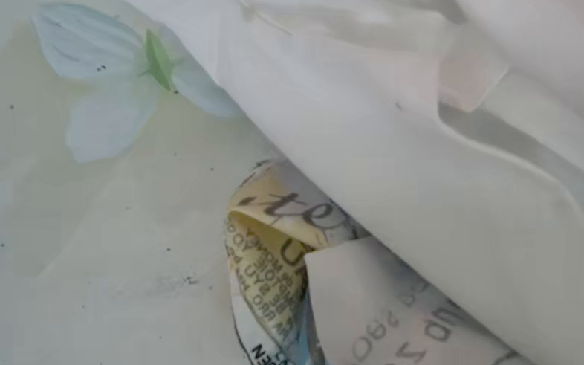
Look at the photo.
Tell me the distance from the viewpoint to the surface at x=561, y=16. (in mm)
From where the picture was taken, the surface at x=561, y=16 is about 103 mm away.
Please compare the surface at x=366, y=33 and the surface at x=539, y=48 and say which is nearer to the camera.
Between the surface at x=366, y=33 and the surface at x=539, y=48, the one that comes first in depth is the surface at x=539, y=48.
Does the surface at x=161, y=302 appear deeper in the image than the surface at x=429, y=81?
yes
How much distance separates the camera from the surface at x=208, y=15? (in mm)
The surface at x=208, y=15 is at a depth of 184 mm.
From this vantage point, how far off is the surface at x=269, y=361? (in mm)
The surface at x=269, y=361 sits 172 mm from the camera.
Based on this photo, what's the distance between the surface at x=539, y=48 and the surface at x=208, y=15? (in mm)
Between the surface at x=539, y=48 and the surface at x=208, y=15, the distance is 117 mm.
